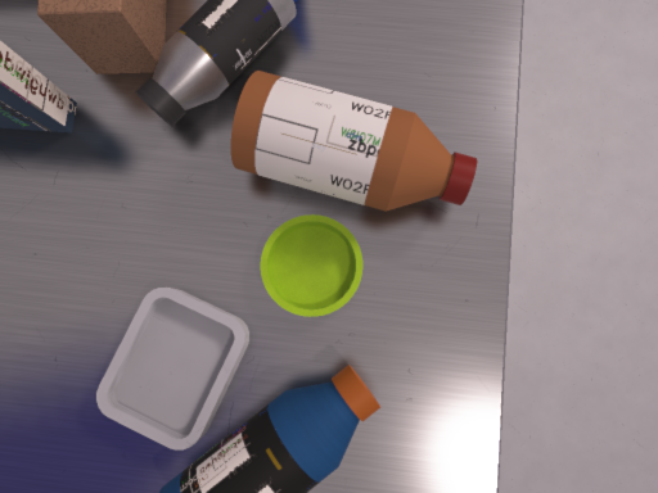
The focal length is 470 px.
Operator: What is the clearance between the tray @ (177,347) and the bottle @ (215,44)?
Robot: Roughly 0.105 m.
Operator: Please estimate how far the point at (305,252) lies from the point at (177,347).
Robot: Roughly 0.101 m.
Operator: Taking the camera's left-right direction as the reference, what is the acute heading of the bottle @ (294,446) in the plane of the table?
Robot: Roughly 37°.
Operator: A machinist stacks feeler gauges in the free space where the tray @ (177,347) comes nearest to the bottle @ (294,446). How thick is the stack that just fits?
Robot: Roughly 0.009 m.
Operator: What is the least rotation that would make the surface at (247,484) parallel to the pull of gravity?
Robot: Roughly 87°.
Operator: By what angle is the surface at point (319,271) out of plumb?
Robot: Roughly 90°.
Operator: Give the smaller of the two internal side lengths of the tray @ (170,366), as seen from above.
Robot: Roughly 0.057 m.
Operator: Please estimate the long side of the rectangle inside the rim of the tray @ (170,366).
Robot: Roughly 0.072 m.
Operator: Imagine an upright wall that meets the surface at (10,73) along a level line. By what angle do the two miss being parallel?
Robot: Roughly 0°.
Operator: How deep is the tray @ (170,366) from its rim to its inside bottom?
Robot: Roughly 0.010 m.
